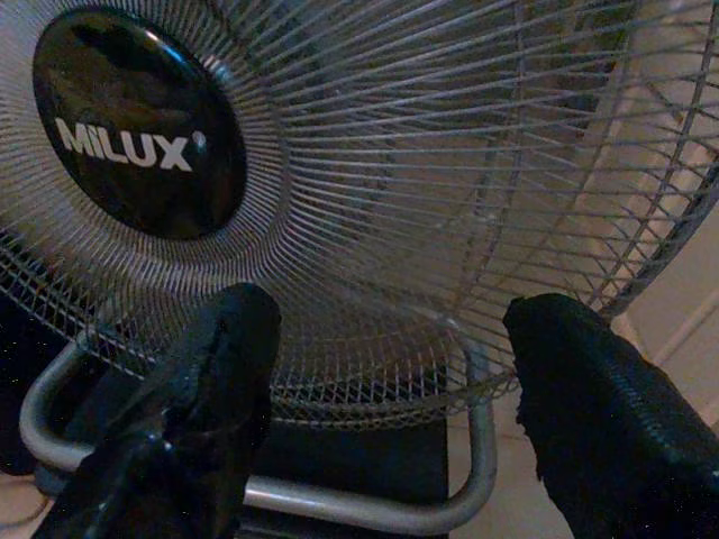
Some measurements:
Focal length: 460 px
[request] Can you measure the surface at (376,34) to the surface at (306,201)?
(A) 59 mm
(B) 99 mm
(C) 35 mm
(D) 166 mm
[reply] (A)
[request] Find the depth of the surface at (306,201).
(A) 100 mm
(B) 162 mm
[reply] (B)
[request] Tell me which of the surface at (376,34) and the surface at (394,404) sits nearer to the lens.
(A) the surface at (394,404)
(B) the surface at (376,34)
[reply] (B)
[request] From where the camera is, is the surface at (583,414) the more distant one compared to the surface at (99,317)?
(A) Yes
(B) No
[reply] (B)
